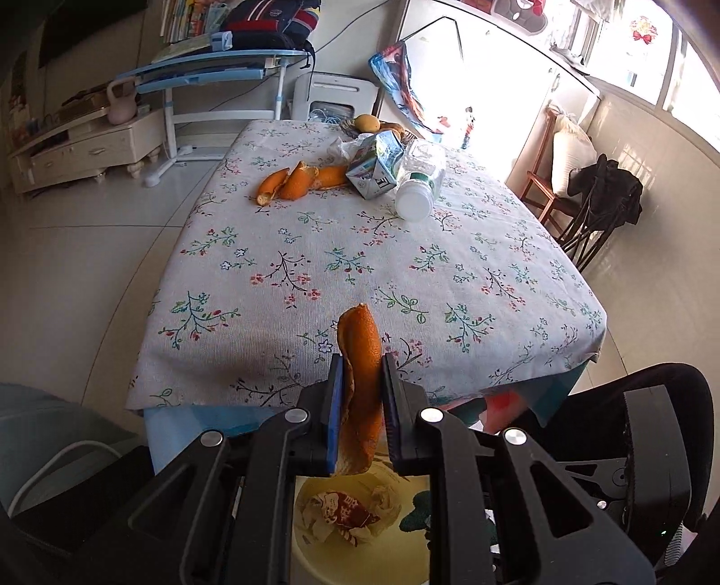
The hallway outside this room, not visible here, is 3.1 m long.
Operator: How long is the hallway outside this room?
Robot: The hallway is 3.1 m long.
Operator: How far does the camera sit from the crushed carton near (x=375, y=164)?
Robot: 10.6 inches
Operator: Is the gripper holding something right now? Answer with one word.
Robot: Yes
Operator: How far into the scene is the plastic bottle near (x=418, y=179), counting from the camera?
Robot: 10.6 inches
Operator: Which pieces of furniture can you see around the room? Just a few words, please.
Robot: Tables, a wooden chair, a low cabinet
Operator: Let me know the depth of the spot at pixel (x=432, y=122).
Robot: 40.3 inches
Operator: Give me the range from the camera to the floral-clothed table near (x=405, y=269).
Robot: 9.3 inches
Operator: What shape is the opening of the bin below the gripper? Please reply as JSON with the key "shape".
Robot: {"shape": "round"}
